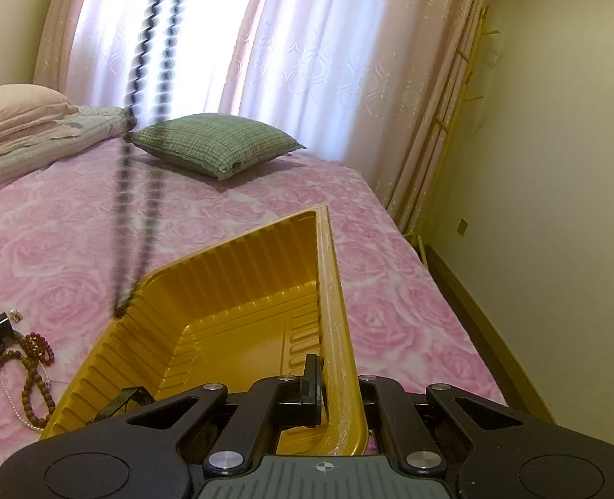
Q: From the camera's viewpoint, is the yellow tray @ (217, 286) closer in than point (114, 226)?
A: yes
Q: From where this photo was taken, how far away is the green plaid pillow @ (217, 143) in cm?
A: about 82.8cm
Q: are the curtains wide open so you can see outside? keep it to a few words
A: no, they're closed
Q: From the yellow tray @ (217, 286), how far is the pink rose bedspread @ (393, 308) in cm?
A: about 23.9cm
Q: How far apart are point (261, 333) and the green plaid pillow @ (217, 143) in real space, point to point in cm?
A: about 69.7cm
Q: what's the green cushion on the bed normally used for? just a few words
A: resting your head on
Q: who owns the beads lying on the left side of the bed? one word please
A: unknown
